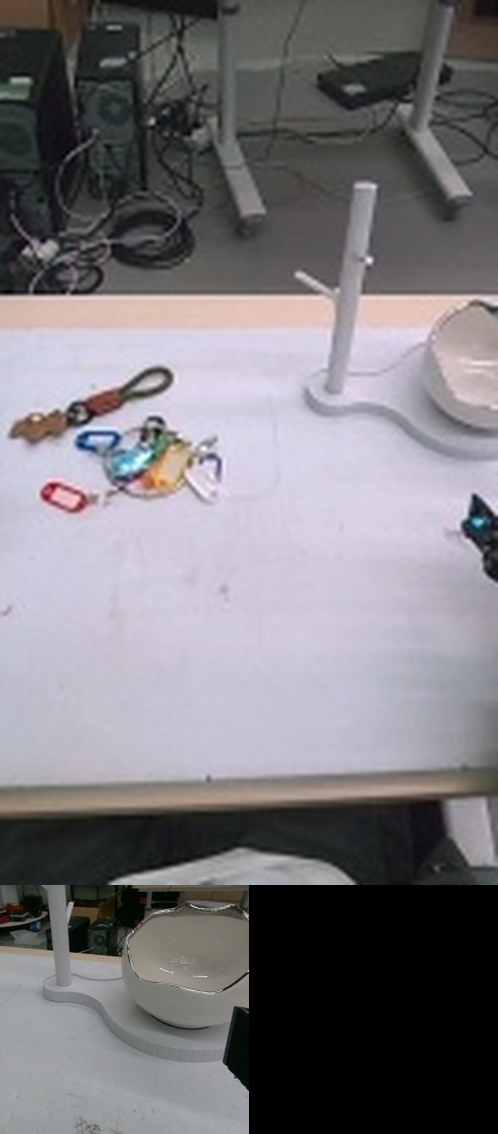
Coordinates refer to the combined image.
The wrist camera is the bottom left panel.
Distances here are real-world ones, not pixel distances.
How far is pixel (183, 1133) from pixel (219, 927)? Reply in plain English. Approximately 20.0 centimeters.
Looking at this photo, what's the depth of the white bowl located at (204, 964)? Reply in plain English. It's about 29.6 centimeters away.
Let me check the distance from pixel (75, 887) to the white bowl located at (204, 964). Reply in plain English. Close to 307.7 centimeters.
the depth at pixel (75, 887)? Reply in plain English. It's 294.1 centimeters away.
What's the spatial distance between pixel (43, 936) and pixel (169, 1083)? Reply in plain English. 260.8 centimeters
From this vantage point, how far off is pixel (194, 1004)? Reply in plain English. It's about 21.4 centimeters away.
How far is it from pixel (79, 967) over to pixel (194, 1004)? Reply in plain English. Close to 23.4 centimeters.
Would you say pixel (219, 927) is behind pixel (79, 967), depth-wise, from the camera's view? no
